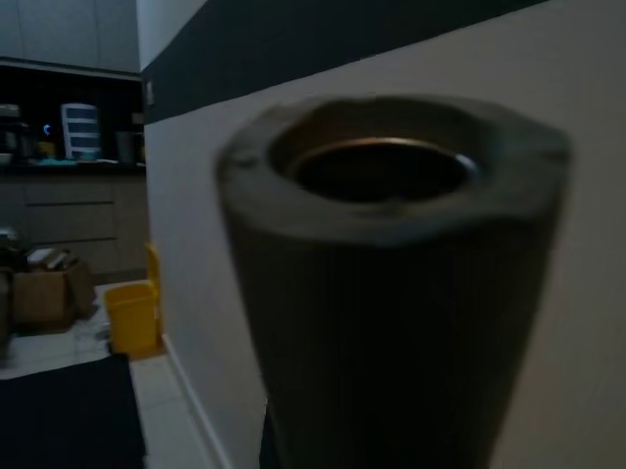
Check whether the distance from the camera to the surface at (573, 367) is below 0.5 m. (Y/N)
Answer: Y
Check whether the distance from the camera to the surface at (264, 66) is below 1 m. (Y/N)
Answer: Y
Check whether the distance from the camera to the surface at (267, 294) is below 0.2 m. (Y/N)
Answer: Y
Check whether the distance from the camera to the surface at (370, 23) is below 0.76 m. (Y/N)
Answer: Y
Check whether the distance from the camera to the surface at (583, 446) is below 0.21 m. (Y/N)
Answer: N
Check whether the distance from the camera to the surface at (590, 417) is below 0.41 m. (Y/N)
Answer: Y
